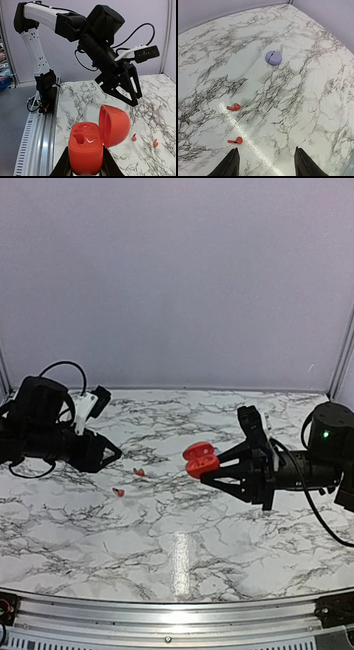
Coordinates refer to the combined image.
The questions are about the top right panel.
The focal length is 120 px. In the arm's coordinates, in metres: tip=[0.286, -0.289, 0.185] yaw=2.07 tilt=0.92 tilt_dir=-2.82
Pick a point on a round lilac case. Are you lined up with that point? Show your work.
Round lilac case: at (273, 57)
Spot straight below the gripper: (249, 150)
Gap right in the image ≈ 0.058 m
Gap up in the image ≈ 0.255 m
Image right, in the arm's axes = (cos(yaw), sin(yaw)) = (cos(2.07), sin(2.07)) = (-0.479, 0.878)
Image up, in the arm's axes = (-sin(yaw), cos(yaw)) = (-0.878, -0.479)
Move = gap right · image right + gap up · image up = 0.058 · (-0.479, 0.878) + 0.255 · (-0.878, -0.479) = (-0.252, -0.071) m
New position = tip + move = (0.286, -0.289) + (-0.252, -0.071) = (0.034, -0.360) m
Length of the move = √((-0.252)² + (-0.071)²) = 0.262 m
Lined up (within 0.02 m)? 0.262 ≥ 0.02, so no
